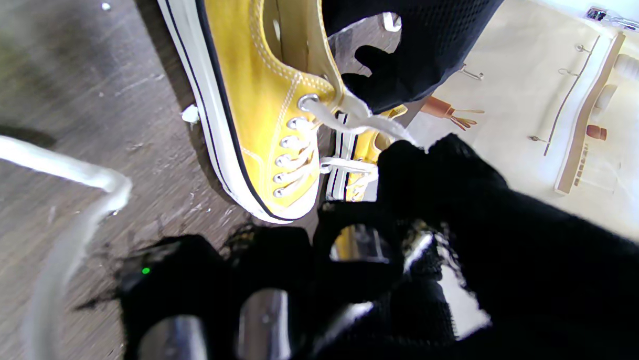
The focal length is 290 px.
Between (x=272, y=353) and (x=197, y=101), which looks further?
(x=197, y=101)

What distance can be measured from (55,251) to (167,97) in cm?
9.8

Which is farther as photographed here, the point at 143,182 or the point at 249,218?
the point at 249,218

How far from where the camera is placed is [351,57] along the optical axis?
1.025 feet

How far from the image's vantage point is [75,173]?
13.0cm

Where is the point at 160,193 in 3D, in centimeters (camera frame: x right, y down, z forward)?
(-10.5, 0.9, 18.7)

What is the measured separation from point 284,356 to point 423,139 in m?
0.644

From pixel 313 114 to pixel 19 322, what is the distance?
0.620 feet

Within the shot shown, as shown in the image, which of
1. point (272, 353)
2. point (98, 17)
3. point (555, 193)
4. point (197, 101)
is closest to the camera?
point (272, 353)

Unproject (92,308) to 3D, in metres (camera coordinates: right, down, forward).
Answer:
(-0.146, 0.083, 0.177)

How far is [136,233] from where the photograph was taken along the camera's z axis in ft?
0.602

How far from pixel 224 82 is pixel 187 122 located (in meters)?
0.046

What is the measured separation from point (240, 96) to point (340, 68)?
181 mm

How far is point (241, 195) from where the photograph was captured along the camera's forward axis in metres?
0.212

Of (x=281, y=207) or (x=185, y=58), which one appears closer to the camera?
(x=185, y=58)

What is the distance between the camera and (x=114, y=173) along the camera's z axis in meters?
0.149

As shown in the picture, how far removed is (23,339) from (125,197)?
0.299ft

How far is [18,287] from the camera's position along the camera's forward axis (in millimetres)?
132

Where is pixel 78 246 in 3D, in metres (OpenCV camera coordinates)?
(-0.131, 0.036, 0.150)

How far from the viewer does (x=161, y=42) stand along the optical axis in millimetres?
139

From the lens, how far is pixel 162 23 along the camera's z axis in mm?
135

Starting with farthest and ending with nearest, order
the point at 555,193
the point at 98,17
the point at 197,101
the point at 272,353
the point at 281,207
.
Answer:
the point at 555,193, the point at 281,207, the point at 197,101, the point at 98,17, the point at 272,353

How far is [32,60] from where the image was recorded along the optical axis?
0.099 meters
